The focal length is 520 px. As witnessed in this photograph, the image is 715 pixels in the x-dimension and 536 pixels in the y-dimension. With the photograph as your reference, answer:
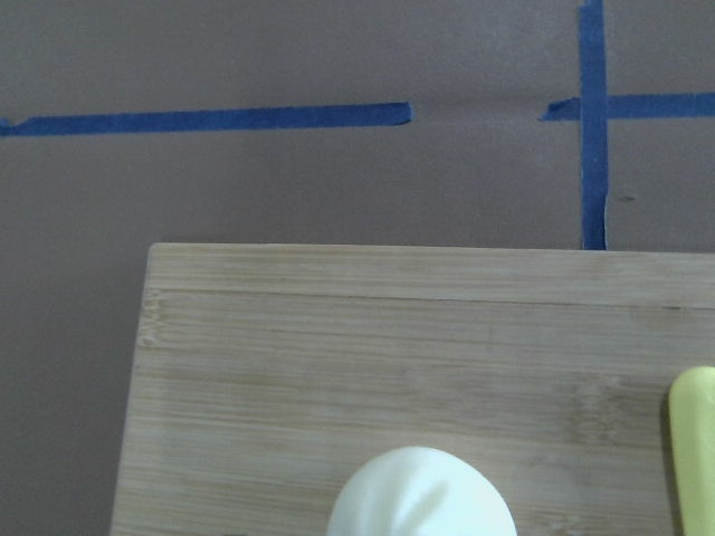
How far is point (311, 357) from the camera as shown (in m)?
0.191

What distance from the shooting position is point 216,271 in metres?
0.205

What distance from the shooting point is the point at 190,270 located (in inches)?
8.16

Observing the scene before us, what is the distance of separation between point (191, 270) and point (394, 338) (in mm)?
86

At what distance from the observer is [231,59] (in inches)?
9.22

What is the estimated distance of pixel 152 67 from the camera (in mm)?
240

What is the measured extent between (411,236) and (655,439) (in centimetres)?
10.9

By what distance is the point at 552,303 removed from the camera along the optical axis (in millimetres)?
180

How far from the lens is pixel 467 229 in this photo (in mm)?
204

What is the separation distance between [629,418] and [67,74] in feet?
0.917

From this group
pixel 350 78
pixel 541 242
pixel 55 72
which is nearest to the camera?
pixel 541 242

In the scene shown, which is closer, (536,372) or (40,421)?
(536,372)

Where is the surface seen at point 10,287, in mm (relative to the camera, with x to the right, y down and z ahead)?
(-156, 10, 231)

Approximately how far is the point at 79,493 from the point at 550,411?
18.6 centimetres

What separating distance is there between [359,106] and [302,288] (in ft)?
0.272

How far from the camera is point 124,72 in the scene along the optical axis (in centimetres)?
24.2

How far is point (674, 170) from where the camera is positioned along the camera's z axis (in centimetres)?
19.5

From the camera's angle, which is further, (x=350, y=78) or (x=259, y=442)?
(x=350, y=78)

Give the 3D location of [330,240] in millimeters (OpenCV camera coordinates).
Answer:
(-12, -11, 212)

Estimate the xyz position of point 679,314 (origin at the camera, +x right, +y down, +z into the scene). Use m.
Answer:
(0.107, 0.016, 0.172)

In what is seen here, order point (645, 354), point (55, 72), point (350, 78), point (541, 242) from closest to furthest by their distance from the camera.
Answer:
point (645, 354), point (541, 242), point (350, 78), point (55, 72)

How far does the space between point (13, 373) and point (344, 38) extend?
205mm

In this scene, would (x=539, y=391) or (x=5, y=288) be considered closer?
(x=539, y=391)
